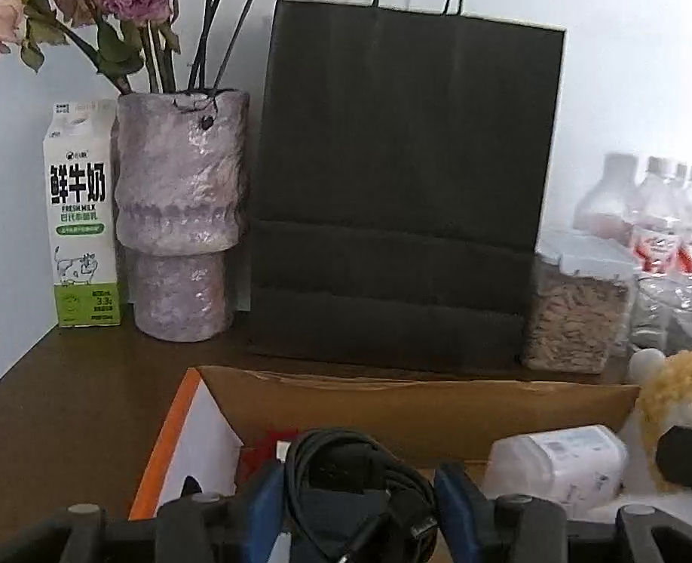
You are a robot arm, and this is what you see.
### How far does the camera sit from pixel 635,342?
51.2 centimetres

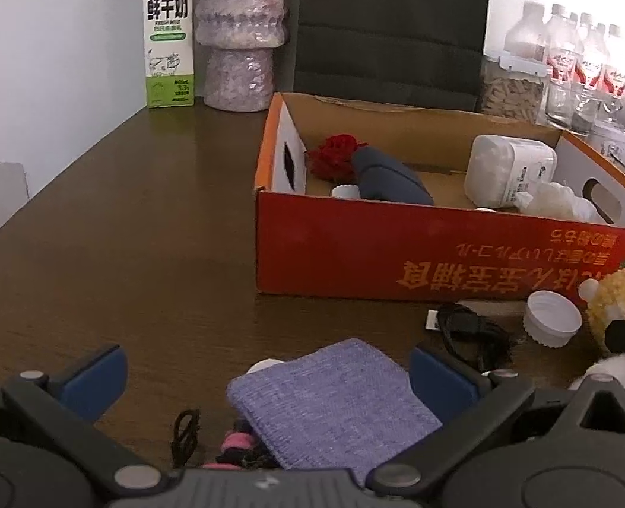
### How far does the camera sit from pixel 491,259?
25.7 centimetres

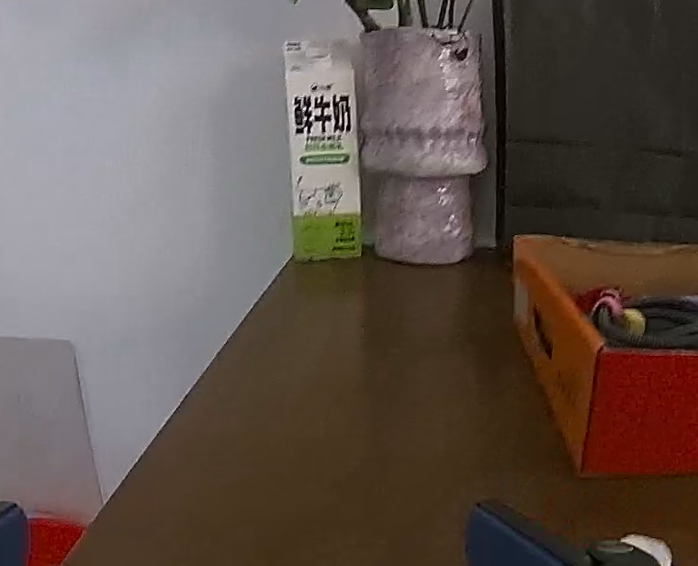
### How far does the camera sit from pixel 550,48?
63.3 centimetres

